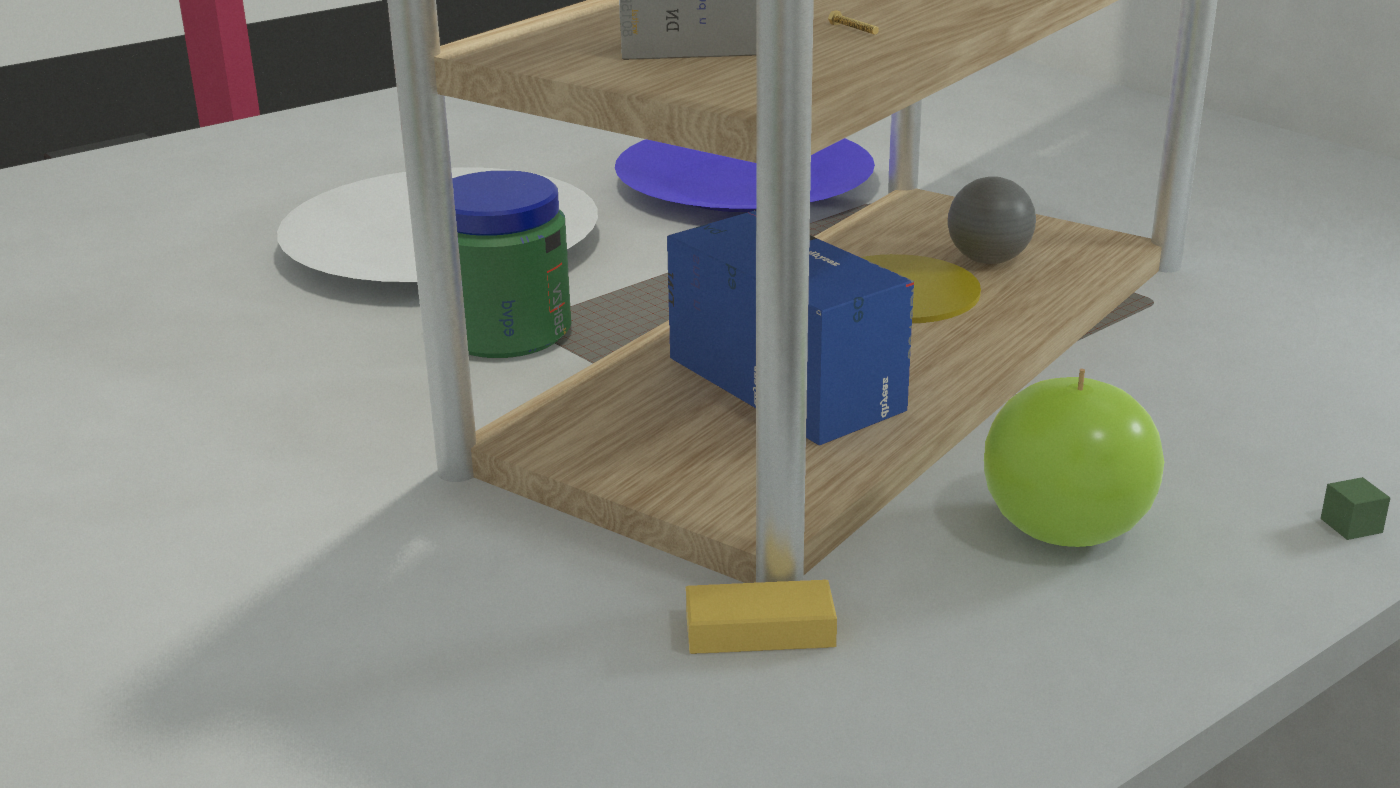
Let me know the depth of the block near (x=760, y=616). (Unit: centimeters) about 68.1 centimetres
Compute the depth of the bolt near (x=850, y=22) in camera coordinates. (Unit: centimeters) about 75.3 centimetres
Which object, the spot at pixel (x=588, y=478) or the spot at pixel (x=953, y=262), has more distance to the camera? the spot at pixel (x=953, y=262)
camera to the spot at pixel (x=709, y=167) longer than camera to the jar near (x=512, y=262)? yep
In this picture, how far from the camera is the spot at pixel (x=951, y=231), in centimeters? about 101.6 centimetres
Find the depth of the spot at pixel (x=796, y=82). (Unit: centimeters) about 60.4 centimetres
Is it more than 40 centimetres from the camera to the spot at pixel (x=571, y=462)? yep
